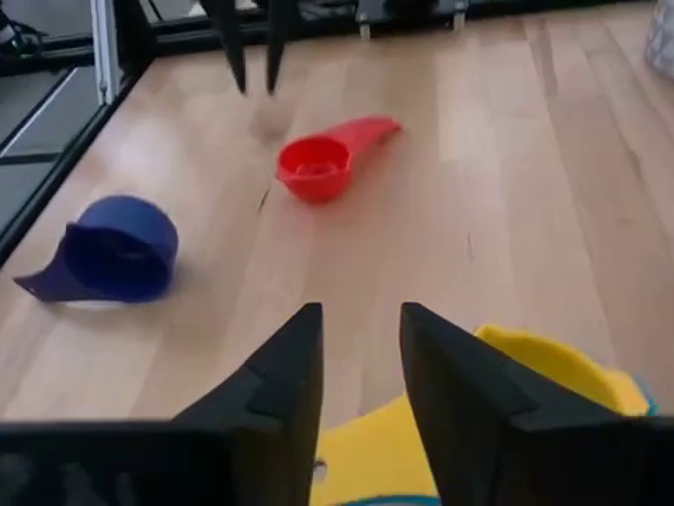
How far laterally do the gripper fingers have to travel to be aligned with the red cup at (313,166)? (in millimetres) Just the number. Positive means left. 20
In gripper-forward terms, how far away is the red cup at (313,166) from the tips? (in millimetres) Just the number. 287
